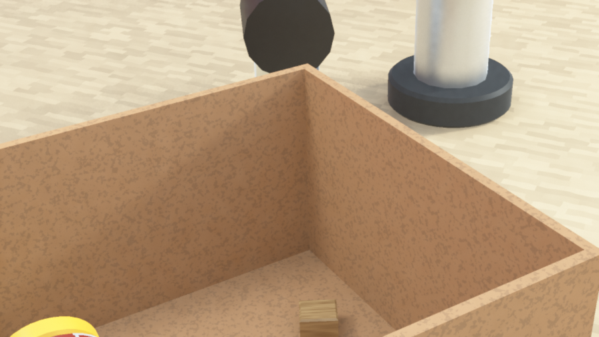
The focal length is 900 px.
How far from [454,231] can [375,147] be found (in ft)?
0.296

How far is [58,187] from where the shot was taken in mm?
621

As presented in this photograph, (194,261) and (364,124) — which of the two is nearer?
(364,124)

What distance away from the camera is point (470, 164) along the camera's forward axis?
895 mm

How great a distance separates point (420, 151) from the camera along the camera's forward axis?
57.9 cm

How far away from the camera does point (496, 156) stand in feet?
2.972

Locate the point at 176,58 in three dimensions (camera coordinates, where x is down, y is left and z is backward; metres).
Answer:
(-0.140, 0.157, -1.152)

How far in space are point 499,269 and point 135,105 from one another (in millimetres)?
597

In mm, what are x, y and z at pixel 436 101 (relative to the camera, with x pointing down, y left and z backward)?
(-71, -144, -948)

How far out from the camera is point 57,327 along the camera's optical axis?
532 mm

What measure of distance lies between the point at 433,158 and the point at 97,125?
22.9 centimetres

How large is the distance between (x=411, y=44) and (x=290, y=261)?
50.3cm

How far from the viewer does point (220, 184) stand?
69.2cm

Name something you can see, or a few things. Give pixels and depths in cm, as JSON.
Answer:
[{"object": "block", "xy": [318, 318], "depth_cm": 65.9}]

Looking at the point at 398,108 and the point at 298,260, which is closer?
the point at 298,260

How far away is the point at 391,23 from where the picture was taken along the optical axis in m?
1.237

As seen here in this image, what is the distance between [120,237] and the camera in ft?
2.179

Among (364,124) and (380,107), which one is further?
(380,107)
